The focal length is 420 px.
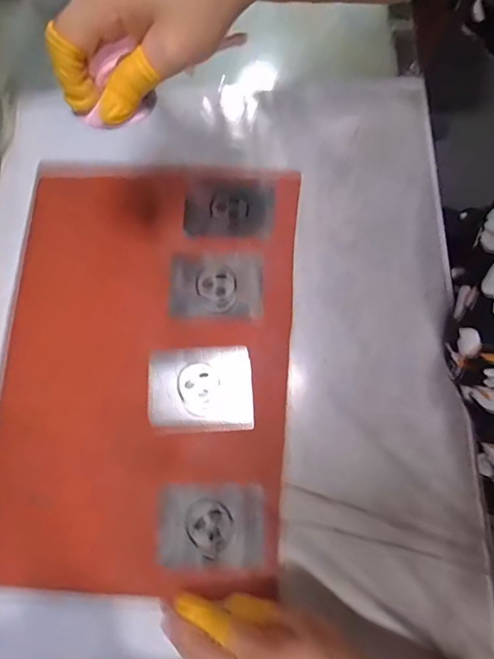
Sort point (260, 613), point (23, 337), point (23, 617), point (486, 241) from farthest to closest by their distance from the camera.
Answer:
point (23, 337) → point (23, 617) → point (260, 613) → point (486, 241)

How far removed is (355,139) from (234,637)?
18.02 inches

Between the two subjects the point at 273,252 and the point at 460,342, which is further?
the point at 273,252

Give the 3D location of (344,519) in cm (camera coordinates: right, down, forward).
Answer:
(8.2, 15.9, 34.8)

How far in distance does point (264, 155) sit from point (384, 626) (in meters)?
0.45

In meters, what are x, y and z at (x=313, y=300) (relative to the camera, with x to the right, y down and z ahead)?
(0.062, -0.027, 0.391)

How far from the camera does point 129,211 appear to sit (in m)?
0.42

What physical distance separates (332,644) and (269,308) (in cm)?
26.5

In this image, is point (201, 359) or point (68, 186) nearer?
point (201, 359)

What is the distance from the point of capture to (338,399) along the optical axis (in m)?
0.37

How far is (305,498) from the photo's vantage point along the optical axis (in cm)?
35.2

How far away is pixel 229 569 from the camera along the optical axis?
33.3 cm

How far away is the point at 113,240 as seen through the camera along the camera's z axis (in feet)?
1.37

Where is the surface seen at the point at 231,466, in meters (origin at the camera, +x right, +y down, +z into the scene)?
(-0.013, 0.117, 0.357)

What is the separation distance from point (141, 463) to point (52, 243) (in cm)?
23.5

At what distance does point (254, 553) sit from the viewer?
337mm

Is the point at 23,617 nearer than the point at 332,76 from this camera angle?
Yes

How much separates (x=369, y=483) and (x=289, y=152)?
0.34m

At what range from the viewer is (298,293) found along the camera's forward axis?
0.39m

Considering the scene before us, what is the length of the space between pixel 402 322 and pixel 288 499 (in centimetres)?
18.6

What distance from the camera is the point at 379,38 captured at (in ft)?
1.58

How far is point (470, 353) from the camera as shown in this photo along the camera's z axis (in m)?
0.27

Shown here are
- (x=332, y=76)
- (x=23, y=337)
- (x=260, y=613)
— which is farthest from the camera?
(x=332, y=76)
